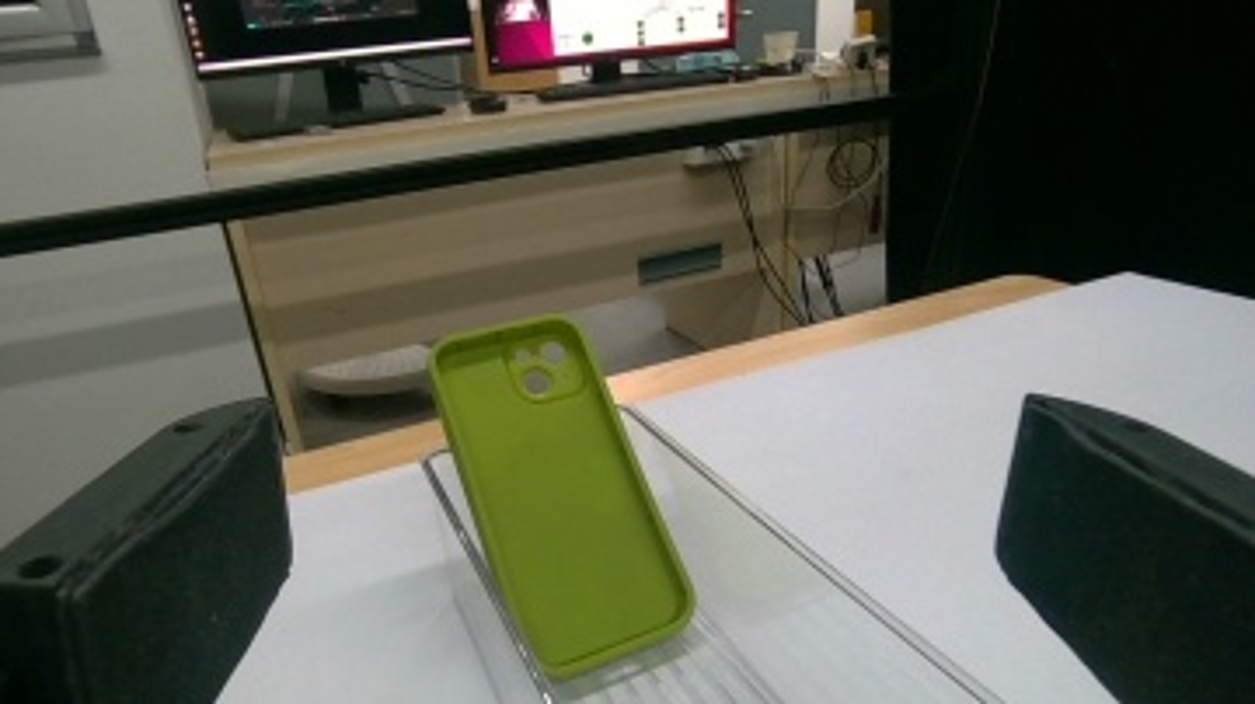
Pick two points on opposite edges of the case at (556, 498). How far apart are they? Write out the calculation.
Physical span ≈ 15.4 cm
Edges: (485, 329), (623, 656)
Apparent span = √((623 - 485)² + (656 - 329)²) = 355 px
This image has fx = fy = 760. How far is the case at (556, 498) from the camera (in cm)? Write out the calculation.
Depth = focal length × physical span / apparent span = 760 × 15.4 / 355 = 33.0 cm
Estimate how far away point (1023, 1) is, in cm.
130.1
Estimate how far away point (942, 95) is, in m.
1.389
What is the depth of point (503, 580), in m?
0.297
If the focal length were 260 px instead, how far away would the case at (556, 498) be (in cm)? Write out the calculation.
Depth = focal length × physical span / apparent span = 260 × 15.4 / 355 = 11.3 cm
